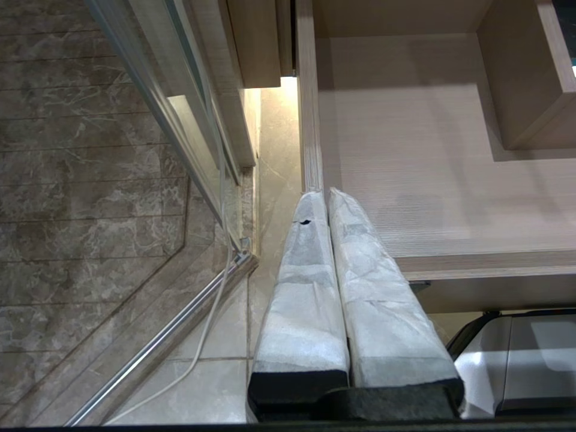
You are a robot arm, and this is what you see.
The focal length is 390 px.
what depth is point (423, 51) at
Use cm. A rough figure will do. The camera is 35 cm from point (423, 51).
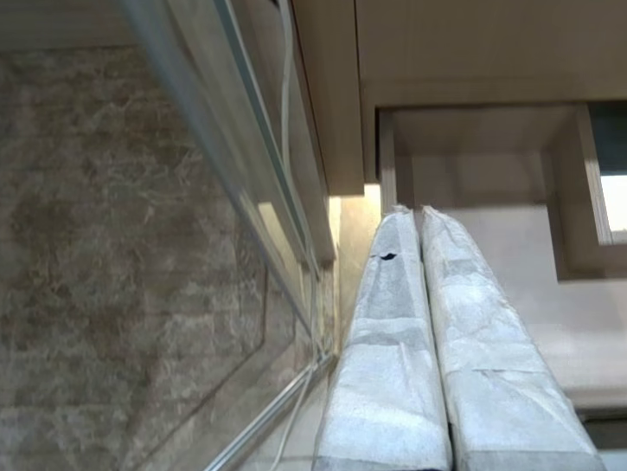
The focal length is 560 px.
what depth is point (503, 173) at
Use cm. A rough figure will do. The camera is 53 cm from point (503, 173).
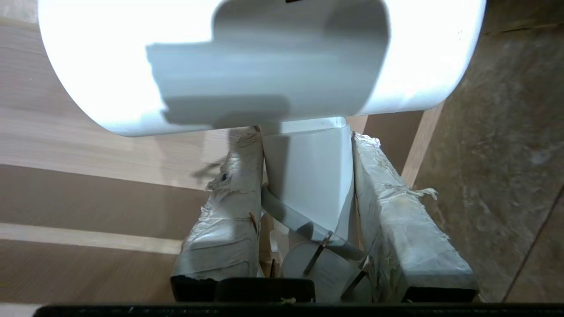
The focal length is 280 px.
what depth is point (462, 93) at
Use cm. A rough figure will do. The camera is 34 cm from point (462, 93).
